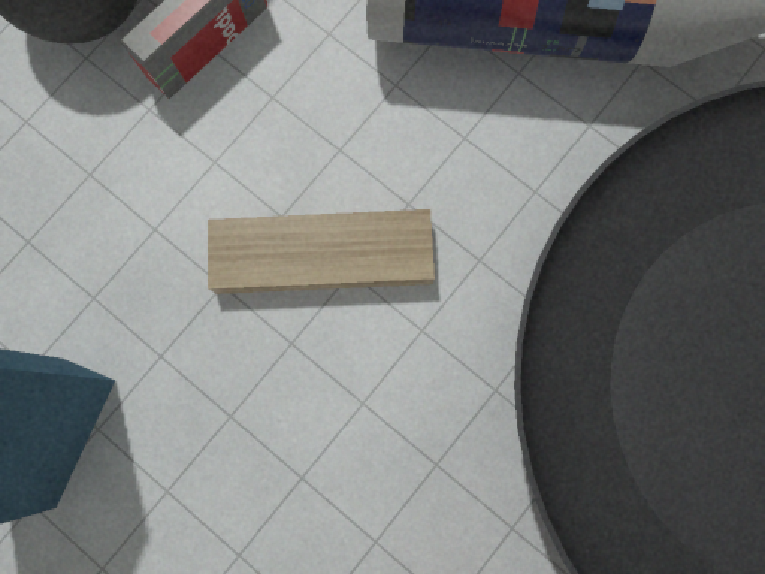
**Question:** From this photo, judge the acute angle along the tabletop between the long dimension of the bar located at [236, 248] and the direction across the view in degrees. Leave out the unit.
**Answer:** 3

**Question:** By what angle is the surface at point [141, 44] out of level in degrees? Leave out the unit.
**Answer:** 0

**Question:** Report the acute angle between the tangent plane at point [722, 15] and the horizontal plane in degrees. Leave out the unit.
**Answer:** 55

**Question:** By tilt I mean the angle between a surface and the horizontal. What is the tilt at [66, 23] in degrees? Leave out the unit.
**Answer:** 82

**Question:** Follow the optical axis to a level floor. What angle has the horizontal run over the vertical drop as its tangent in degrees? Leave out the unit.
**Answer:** 10

